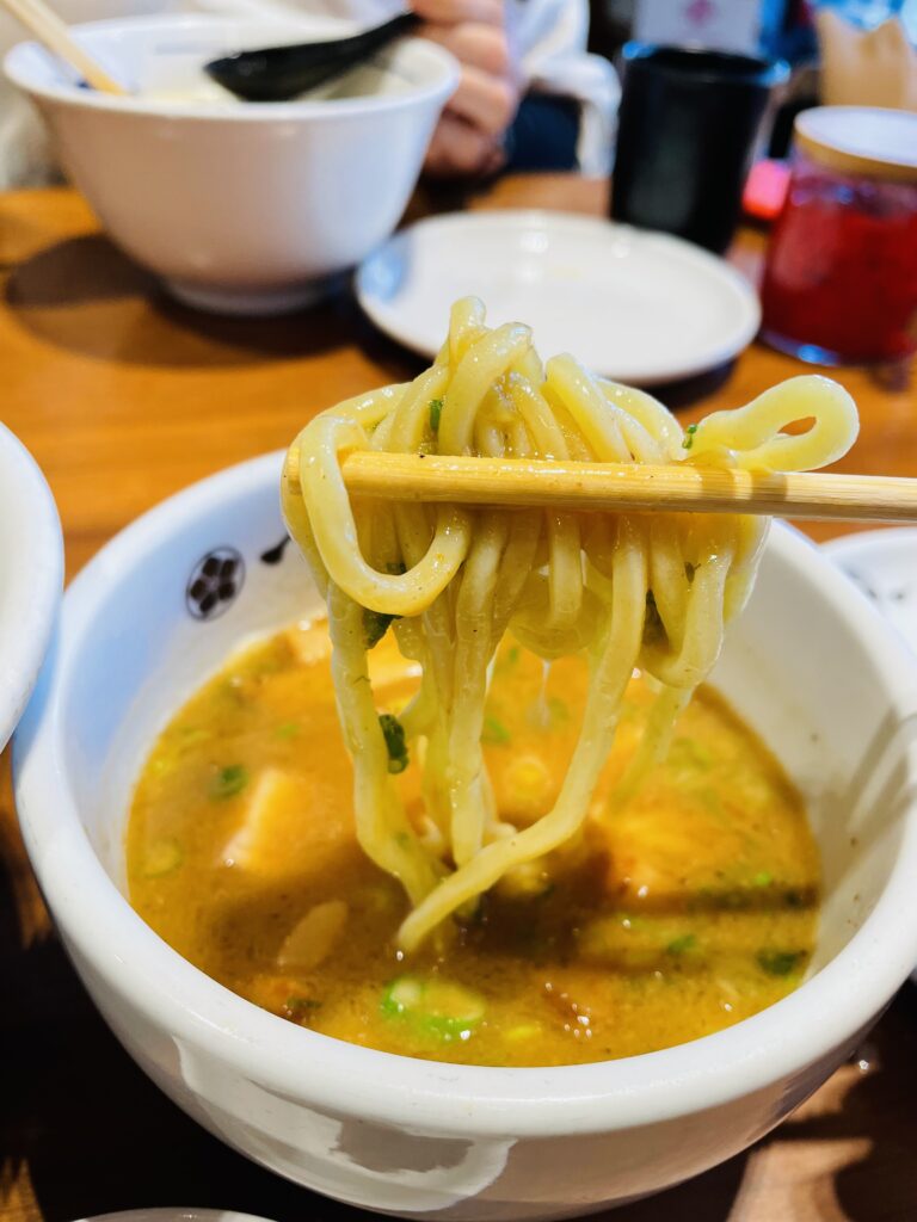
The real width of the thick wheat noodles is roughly 87 millimetres.
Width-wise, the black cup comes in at 65 millimetres.
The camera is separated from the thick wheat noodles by 286 millimetres.
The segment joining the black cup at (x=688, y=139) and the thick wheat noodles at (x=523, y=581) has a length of 295 millimetres.
